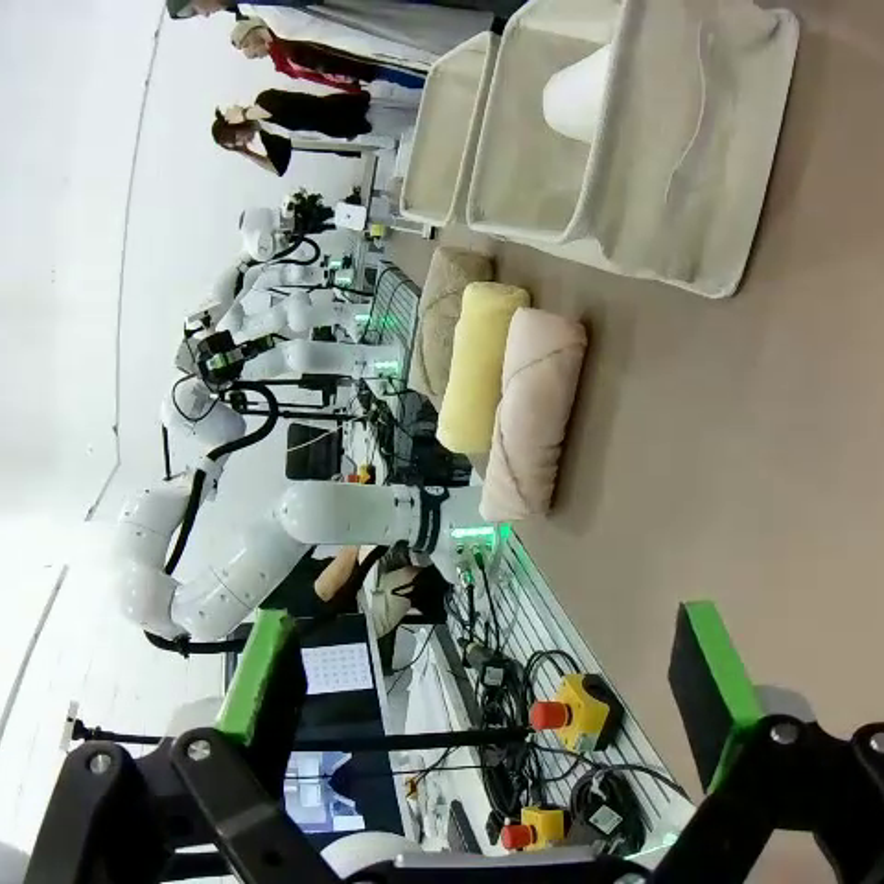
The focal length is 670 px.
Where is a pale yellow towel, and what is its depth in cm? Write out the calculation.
Location: (487, 304)
Endpoints: (454, 449), (500, 284)
Span in pixels = sqrt((500 - 454)^2 + (449 - 284)^2) = 171 px
True span ≈ 21.2 cm
Distance = focal length * true span / span in pixels = 670 * 21.2 / 171 = 83.1 cm
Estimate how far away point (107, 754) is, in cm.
8.4
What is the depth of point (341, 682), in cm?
142.2
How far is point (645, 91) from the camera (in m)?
0.356
